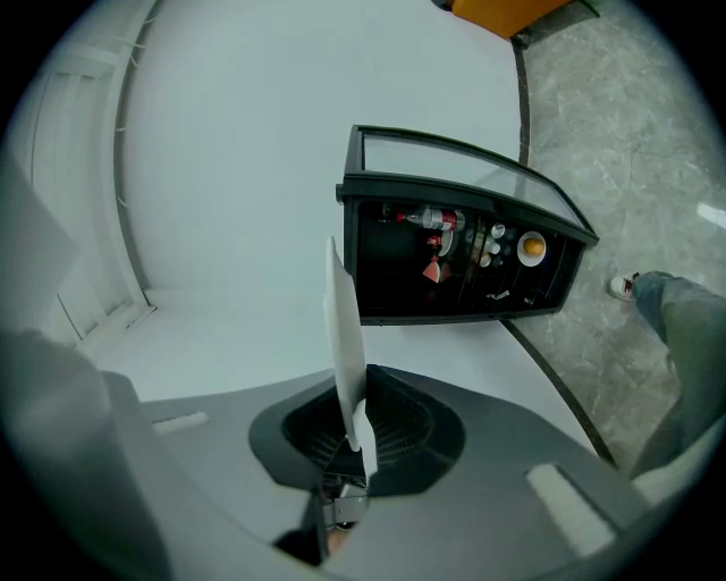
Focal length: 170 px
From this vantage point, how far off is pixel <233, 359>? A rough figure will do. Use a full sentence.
The distance between the lens and pixel <233, 359> is 65 cm.
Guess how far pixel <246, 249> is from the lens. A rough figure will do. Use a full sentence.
Relative to the camera, pixel <246, 249> sits at a depth of 78 cm.
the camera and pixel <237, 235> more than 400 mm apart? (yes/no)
yes
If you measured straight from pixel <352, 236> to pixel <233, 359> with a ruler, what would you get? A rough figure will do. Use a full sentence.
The distance separating pixel <352, 236> and pixel <233, 359> is roughly 77 cm.
